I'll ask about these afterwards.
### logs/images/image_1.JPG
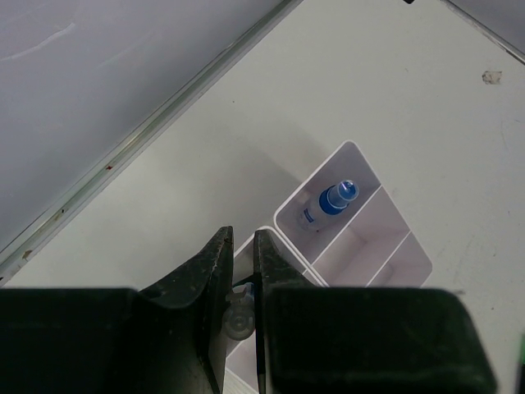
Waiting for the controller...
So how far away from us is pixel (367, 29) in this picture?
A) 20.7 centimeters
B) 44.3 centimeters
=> B) 44.3 centimeters
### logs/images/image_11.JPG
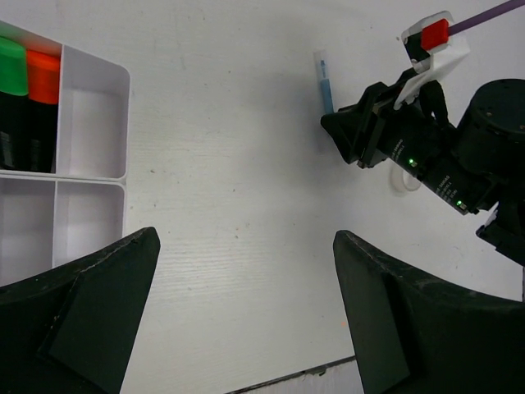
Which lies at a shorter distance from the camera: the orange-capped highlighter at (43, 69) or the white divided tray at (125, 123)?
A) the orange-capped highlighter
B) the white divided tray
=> A) the orange-capped highlighter
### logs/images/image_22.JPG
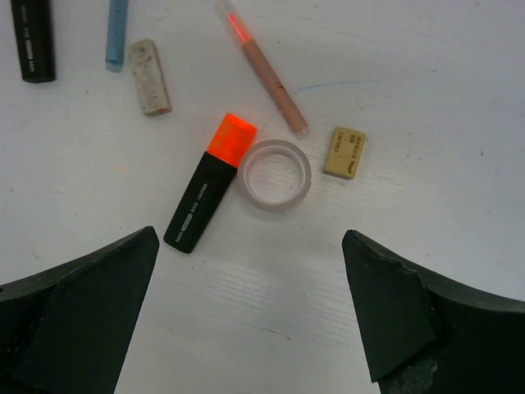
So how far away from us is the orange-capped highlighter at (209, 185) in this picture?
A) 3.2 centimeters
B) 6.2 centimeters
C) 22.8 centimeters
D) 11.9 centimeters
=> C) 22.8 centimeters
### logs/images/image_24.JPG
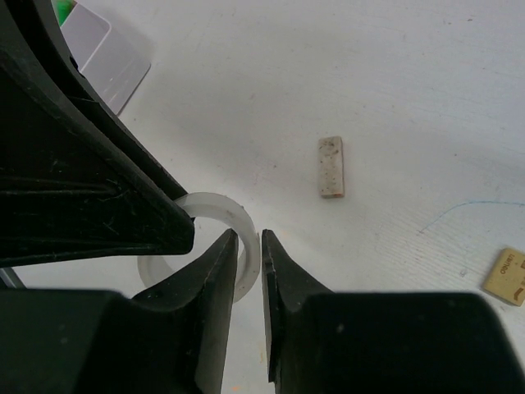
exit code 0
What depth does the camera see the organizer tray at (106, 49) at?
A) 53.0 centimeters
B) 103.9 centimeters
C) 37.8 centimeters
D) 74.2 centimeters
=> C) 37.8 centimeters
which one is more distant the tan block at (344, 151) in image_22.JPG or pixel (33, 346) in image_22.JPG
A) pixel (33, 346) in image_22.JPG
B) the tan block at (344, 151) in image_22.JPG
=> B) the tan block at (344, 151) in image_22.JPG
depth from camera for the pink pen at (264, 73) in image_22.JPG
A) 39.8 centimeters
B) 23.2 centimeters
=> B) 23.2 centimeters
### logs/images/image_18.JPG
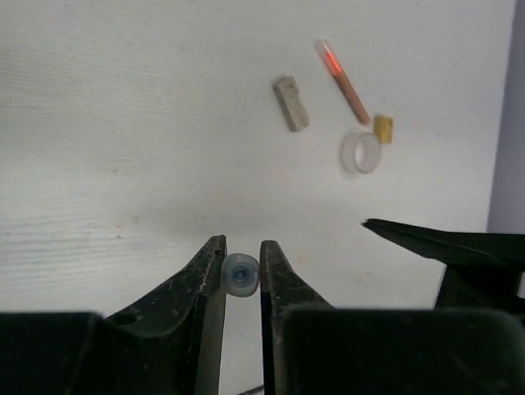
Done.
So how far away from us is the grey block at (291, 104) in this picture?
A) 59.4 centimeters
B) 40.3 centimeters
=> B) 40.3 centimeters
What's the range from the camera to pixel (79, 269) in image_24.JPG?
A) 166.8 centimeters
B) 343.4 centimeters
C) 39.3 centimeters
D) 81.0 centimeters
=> C) 39.3 centimeters
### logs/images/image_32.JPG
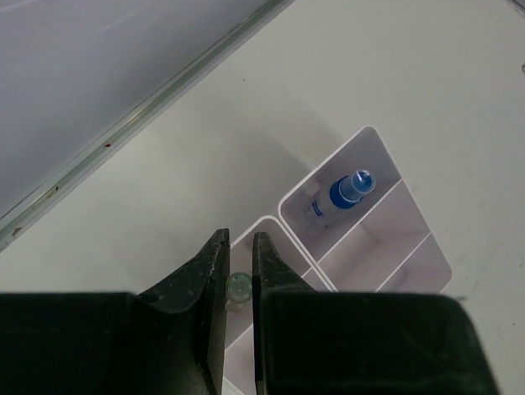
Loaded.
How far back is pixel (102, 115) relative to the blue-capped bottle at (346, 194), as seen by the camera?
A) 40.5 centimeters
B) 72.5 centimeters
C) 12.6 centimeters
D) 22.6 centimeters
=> C) 12.6 centimeters
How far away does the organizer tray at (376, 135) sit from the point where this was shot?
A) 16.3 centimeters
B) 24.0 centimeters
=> B) 24.0 centimeters
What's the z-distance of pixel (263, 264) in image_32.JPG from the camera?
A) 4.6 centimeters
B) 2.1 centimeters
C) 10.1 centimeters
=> C) 10.1 centimeters
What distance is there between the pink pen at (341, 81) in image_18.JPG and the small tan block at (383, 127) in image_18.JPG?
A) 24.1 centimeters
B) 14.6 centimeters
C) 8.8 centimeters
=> C) 8.8 centimeters
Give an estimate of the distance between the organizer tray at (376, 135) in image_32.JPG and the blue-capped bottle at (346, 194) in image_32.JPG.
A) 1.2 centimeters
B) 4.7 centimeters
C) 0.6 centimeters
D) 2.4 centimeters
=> B) 4.7 centimeters
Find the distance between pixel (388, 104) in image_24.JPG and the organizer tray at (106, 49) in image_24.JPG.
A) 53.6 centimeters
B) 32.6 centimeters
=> B) 32.6 centimeters
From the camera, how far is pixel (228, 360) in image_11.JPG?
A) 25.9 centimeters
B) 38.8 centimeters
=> B) 38.8 centimeters
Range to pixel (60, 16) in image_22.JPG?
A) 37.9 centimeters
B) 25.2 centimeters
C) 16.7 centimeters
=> B) 25.2 centimeters
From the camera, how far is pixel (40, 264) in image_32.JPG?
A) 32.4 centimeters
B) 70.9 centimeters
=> A) 32.4 centimeters
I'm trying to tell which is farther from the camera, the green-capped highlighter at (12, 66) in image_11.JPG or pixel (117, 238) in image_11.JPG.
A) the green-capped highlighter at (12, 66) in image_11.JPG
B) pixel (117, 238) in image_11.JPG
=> B) pixel (117, 238) in image_11.JPG
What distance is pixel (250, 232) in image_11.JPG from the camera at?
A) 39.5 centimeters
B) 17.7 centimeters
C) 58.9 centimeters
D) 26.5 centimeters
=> A) 39.5 centimeters
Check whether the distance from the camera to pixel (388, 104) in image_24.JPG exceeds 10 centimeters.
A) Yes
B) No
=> A) Yes
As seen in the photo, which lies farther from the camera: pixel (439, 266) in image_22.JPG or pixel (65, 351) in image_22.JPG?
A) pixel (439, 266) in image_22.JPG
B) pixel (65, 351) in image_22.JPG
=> A) pixel (439, 266) in image_22.JPG
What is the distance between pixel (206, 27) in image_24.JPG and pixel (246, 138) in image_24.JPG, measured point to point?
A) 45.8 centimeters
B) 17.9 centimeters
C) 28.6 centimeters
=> B) 17.9 centimeters
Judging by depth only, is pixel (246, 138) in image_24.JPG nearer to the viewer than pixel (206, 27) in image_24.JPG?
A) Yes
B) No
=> A) Yes
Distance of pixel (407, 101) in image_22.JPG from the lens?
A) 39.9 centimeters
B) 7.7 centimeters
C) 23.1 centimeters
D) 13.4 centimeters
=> C) 23.1 centimeters
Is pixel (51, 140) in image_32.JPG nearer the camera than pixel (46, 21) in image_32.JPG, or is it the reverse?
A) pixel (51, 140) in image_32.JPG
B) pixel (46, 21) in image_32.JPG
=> B) pixel (46, 21) in image_32.JPG
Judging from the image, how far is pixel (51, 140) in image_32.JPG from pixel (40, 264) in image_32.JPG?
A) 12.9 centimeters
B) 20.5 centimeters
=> A) 12.9 centimeters
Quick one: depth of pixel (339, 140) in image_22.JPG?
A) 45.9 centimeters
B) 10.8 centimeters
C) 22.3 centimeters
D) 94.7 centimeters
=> C) 22.3 centimeters
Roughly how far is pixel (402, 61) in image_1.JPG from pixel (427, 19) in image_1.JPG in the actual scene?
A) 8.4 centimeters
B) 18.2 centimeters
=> A) 8.4 centimeters
